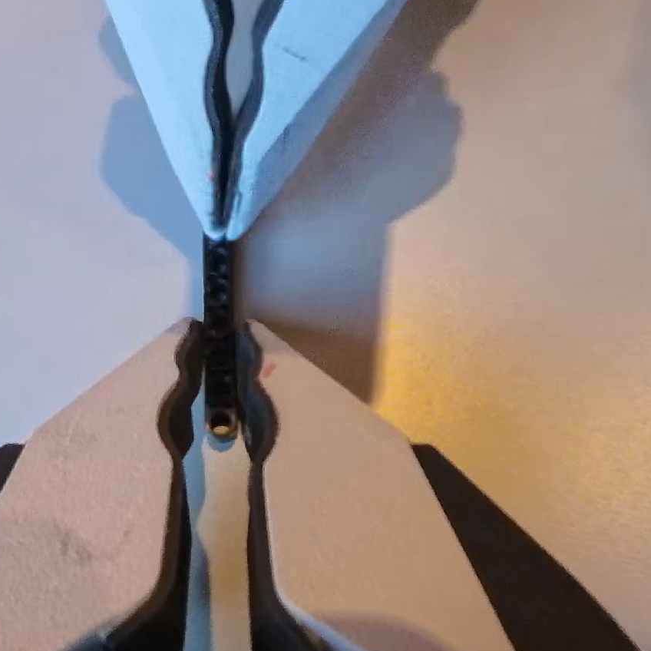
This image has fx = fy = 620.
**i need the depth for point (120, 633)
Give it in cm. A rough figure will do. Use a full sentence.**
Point (120, 633) is at a depth of 6 cm.

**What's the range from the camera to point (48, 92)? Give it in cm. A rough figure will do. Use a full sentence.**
The distance from the camera to point (48, 92) is 17 cm.

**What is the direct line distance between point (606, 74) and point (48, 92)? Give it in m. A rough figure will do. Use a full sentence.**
The Euclidean distance from point (606, 74) to point (48, 92) measures 0.15 m.

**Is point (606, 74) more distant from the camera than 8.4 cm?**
yes

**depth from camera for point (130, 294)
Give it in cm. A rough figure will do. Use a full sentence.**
Point (130, 294) lies at roughly 16 cm from the camera.

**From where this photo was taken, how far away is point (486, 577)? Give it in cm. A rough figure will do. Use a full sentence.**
Point (486, 577) has a depth from the camera of 8 cm.

